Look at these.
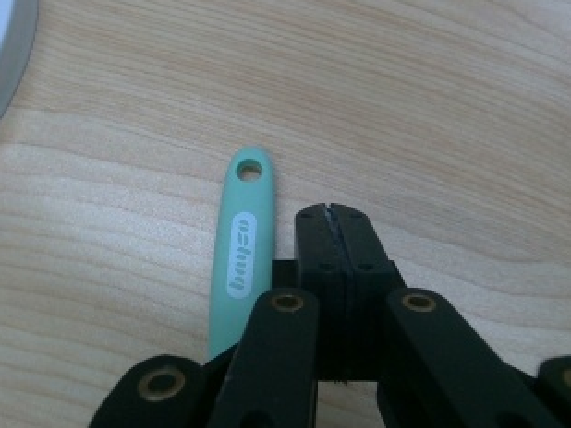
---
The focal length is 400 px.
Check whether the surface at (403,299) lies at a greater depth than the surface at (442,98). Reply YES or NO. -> NO.
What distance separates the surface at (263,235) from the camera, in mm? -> Around 116 mm.
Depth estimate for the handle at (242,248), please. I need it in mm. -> Around 113 mm.
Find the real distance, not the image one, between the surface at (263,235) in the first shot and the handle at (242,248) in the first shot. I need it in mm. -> Around 7 mm.
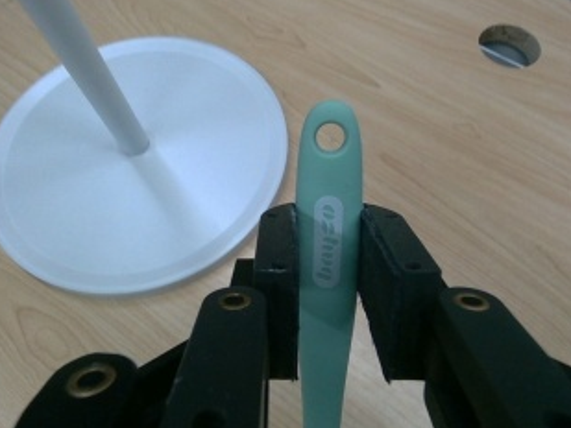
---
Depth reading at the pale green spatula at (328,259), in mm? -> Around 103 mm.
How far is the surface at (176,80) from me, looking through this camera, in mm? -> Around 301 mm.
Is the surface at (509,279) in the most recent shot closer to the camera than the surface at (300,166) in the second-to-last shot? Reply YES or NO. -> NO.
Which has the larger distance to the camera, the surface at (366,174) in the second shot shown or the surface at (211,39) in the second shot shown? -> The surface at (211,39) in the second shot shown.
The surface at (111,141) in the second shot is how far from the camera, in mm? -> Around 280 mm.
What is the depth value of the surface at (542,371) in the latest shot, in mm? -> Around 53 mm.
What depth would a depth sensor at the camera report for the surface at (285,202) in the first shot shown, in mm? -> Around 126 mm.
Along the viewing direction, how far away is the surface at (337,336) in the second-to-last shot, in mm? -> Around 77 mm.
